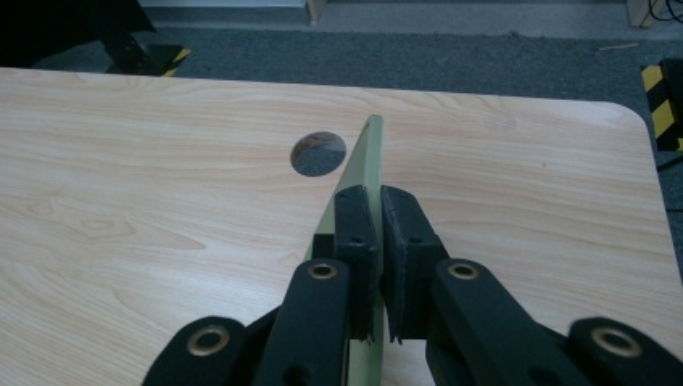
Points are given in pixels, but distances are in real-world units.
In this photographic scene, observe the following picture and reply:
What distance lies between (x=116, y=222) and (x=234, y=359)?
30.9 centimetres

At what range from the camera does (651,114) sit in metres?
0.937

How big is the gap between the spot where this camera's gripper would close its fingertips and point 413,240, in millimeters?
35

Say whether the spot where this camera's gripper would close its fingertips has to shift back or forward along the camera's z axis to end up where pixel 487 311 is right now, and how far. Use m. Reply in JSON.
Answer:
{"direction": "back", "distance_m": 0.054}

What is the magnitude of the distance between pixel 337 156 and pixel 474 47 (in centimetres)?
110.1

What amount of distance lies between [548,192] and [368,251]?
223mm

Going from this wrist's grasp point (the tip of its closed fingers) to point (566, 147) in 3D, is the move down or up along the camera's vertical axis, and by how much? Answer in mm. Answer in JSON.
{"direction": "up", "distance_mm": 41}

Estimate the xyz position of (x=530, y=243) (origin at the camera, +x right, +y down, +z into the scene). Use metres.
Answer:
(0.126, 0.034, 0.232)

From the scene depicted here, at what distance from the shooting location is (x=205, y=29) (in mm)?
1581

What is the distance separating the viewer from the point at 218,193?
300 millimetres

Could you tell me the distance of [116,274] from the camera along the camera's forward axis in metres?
0.275

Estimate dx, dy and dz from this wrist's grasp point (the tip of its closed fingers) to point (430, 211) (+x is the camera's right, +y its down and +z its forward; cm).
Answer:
(5.7, 0.7, 14.4)

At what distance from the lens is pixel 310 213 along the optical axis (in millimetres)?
274

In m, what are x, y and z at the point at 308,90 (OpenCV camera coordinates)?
(-0.032, -0.102, 0.351)

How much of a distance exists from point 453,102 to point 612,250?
16.4 cm

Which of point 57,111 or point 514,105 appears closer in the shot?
point 514,105

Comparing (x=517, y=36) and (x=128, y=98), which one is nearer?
(x=128, y=98)

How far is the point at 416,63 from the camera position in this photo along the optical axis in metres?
1.212

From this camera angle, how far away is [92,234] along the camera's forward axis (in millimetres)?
301

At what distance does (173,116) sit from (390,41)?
1.116 m

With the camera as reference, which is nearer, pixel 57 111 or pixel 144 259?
pixel 144 259

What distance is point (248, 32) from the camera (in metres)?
1.508

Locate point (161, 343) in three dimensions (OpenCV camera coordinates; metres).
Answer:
(-0.123, 0.104, 0.239)

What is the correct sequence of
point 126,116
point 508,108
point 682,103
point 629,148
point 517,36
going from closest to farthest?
1. point 629,148
2. point 508,108
3. point 126,116
4. point 682,103
5. point 517,36

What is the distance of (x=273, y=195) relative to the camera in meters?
0.289

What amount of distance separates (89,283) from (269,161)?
172mm

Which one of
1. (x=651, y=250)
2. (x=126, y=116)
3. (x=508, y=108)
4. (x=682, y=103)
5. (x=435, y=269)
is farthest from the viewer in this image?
(x=682, y=103)
